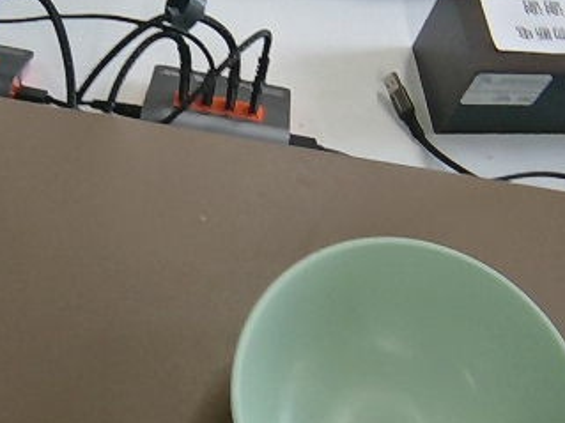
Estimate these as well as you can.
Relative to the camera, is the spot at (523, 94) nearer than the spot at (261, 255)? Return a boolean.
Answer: False
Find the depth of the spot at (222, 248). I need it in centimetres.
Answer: Approximately 37.4 cm
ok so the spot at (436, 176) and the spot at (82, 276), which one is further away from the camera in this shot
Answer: The spot at (436, 176)
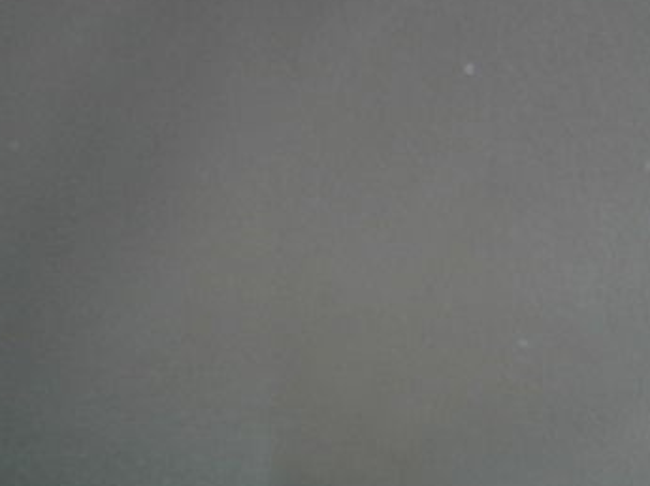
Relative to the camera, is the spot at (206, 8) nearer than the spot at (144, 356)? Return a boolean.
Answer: True
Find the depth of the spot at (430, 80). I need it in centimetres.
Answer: Approximately 11.5 cm
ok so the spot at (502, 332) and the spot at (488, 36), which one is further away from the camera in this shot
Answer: The spot at (502, 332)
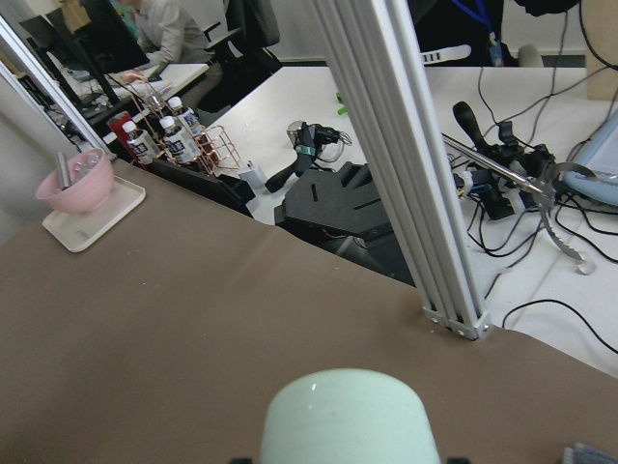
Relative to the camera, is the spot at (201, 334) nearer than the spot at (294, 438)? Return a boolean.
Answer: False
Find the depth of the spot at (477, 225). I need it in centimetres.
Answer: Approximately 73.5 cm
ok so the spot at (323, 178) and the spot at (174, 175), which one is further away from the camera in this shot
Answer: The spot at (174, 175)
